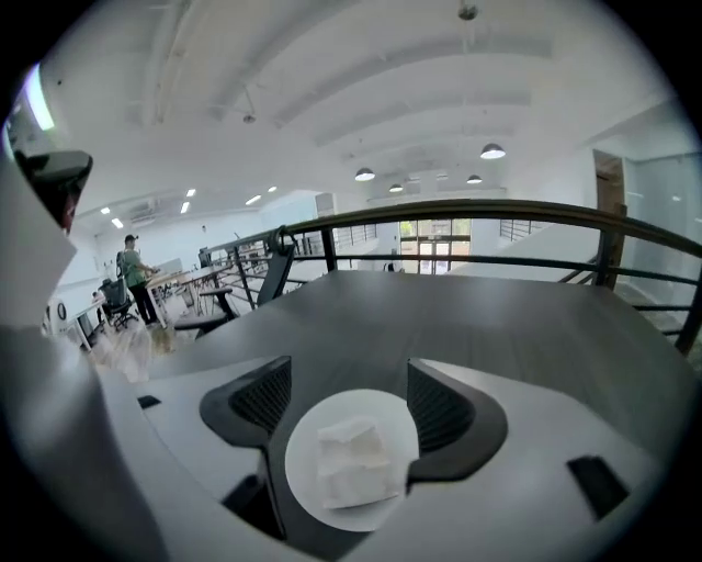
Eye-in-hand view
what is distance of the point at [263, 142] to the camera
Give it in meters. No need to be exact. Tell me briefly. 3.1 meters.
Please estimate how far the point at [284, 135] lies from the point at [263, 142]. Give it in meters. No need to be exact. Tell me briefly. Looks like 0.7 meters.
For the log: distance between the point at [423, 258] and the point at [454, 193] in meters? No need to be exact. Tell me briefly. It's about 7.9 meters.
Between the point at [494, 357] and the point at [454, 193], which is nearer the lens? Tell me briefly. The point at [494, 357] is nearer the lens.
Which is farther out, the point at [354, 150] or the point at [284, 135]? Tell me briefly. Farther: the point at [354, 150]
